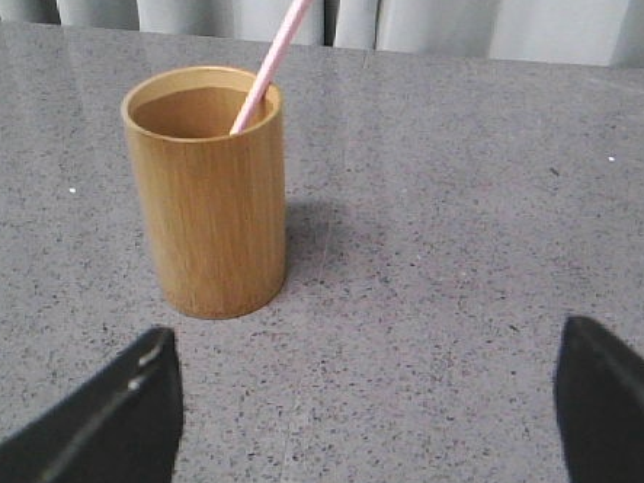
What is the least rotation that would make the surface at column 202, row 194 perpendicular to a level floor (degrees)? about 1 degree
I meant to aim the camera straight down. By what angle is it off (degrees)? about 48 degrees
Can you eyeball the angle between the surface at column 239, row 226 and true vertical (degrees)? about 2 degrees
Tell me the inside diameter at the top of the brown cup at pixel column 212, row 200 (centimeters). about 7.5 cm
